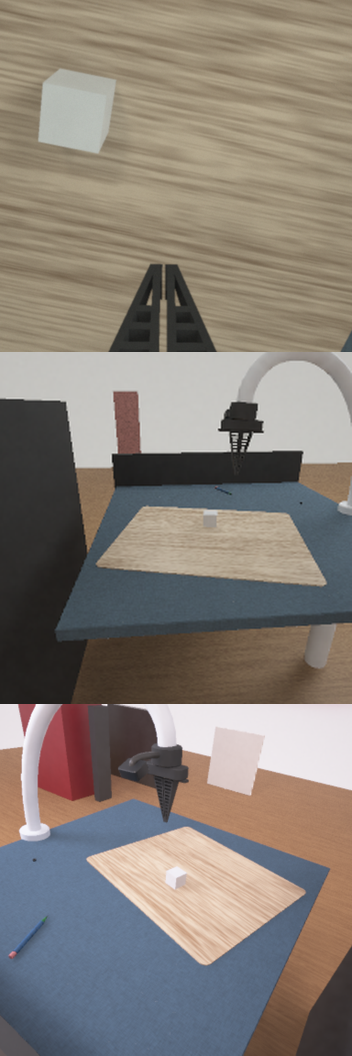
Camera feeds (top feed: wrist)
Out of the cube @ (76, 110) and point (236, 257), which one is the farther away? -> point (236, 257)
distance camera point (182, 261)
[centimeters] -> Estimated at 36.3cm.
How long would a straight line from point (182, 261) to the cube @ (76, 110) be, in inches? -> The distance is about 6.4in.
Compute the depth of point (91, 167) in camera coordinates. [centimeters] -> About 32.7cm.
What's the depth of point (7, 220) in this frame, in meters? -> Point (7, 220) sits about 0.350m away.
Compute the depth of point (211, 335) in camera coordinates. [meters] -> The depth is 0.397m.
